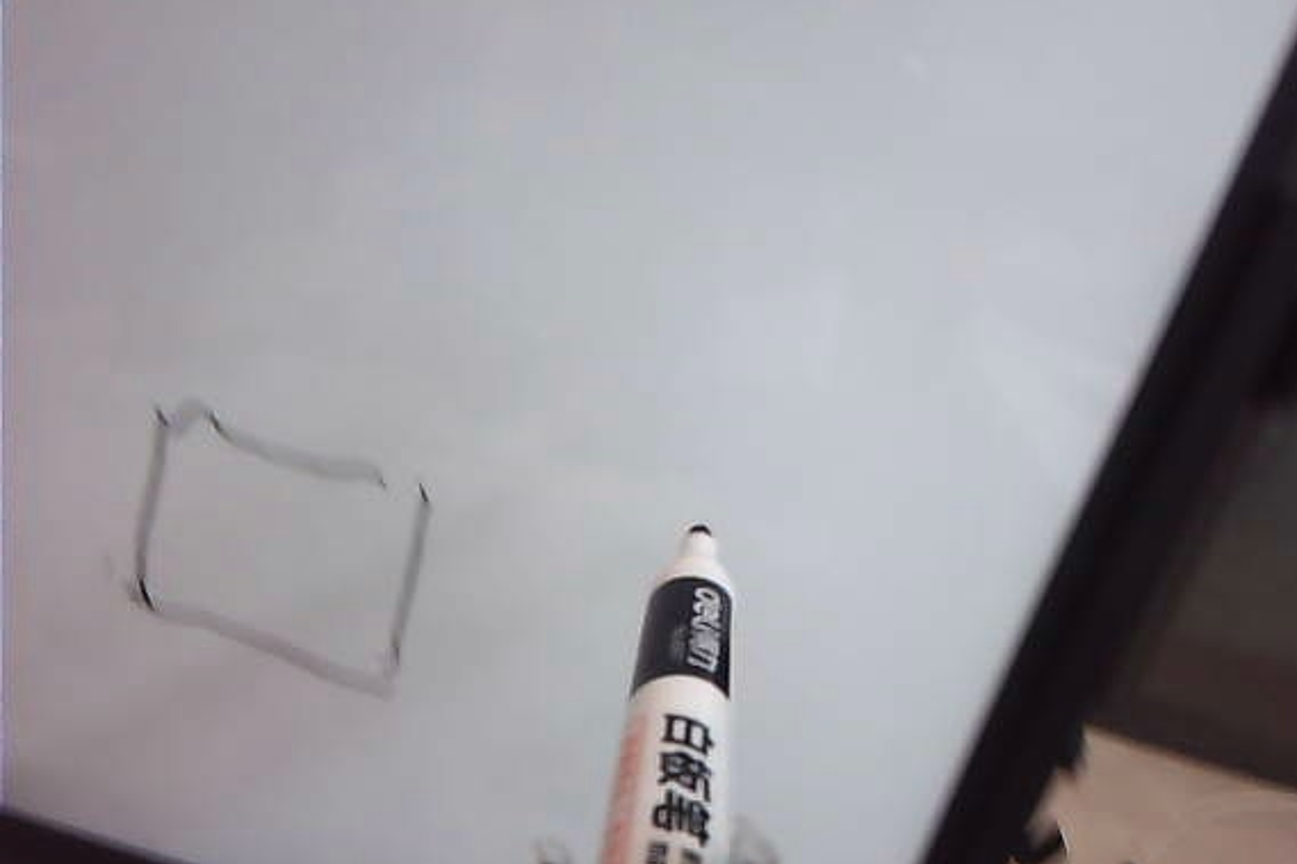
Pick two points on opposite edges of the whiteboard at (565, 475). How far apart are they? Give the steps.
Real size ≈ 48.6 cm
Opposite edges: (15, 473), (1086, 478)
Size in the image = sqrt((1086 - 15)^2 + (478 - 473)^2) = 1071 px
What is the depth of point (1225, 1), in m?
0.349
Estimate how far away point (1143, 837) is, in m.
1.944
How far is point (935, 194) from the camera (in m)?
0.385
